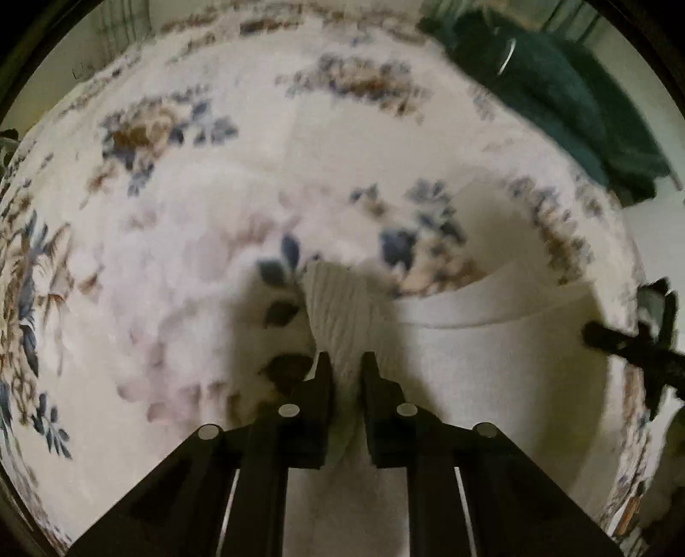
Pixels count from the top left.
Check whether the distance from the camera to the spot at [162, 151] is below 0.4 m.
yep

From where this photo was taken, how far away is the spot at [225, 193], in m? Tell me briefly.
Roughly 0.178 m from the viewpoint.

Say the depth of the spot at [519, 206]. (in m) Tell me briefly.
Depth: 0.264 m.

What's the camera depth reading for the spot at [474, 184], in m? Tell me briefly.
Depth: 0.251 m.

How far is the spot at [507, 165] from me, looking through this camera, in m? Tell me briefly.
Maybe 0.291 m.

Estimate the distance between the camera and the spot at [454, 205]. (in m) Tell me briefly.
Roughly 0.229 m from the viewpoint.

what depth is the spot at [233, 188] at
(in m) Tell me briefly.
0.181 m, roughly.

Give me the direct distance from the spot at [519, 206] to the spot at [454, 205]. (in m) Tell me briefly.
The distance is about 0.121 m.

